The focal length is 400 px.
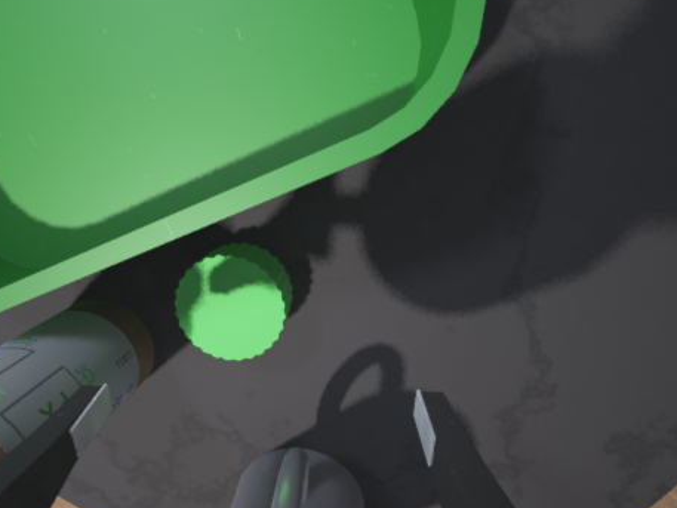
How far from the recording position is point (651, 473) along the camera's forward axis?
200mm

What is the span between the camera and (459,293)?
0.180 meters

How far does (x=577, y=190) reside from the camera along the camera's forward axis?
16.8 centimetres

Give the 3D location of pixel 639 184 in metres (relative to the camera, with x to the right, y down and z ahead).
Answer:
(0.116, -0.027, 0.167)

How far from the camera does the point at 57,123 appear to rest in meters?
0.162

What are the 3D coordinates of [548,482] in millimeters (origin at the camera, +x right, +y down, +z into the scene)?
(101, 111, 203)

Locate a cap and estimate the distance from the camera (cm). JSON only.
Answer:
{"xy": [234, 301], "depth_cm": 16.0}

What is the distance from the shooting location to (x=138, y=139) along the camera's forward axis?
0.535ft

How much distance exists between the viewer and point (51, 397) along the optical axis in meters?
0.128

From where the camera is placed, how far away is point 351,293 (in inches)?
7.14

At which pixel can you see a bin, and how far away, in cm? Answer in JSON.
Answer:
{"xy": [94, 55], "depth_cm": 15.5}

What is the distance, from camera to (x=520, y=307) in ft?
0.593
